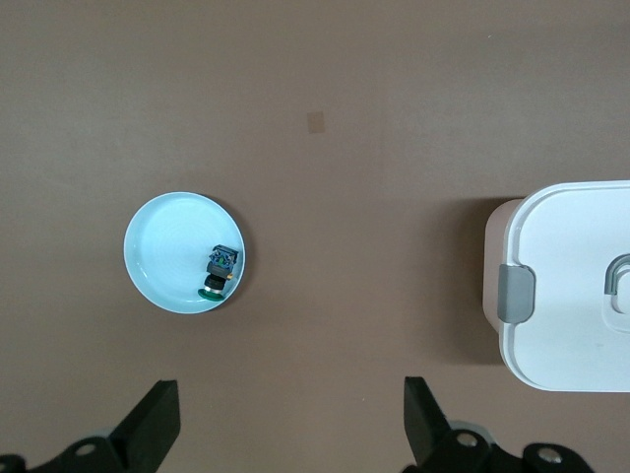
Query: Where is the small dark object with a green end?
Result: On the round light-blue plate
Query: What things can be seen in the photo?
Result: A round light-blue plate, a small dark object with a green end, a white lidded container with a grey latch, and two black gripper fingers on a brown surface.
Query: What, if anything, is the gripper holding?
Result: Nothing
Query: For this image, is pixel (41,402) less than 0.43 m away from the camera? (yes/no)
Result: no
